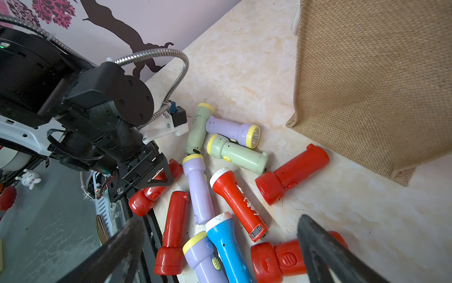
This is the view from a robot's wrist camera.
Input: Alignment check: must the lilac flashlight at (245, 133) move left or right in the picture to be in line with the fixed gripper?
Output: left
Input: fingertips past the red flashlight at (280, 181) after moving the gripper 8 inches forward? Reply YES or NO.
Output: YES
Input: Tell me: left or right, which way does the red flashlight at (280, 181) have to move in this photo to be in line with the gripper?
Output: left
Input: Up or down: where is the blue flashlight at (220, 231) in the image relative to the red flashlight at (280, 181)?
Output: down
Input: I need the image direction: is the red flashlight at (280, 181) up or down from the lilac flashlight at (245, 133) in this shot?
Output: down
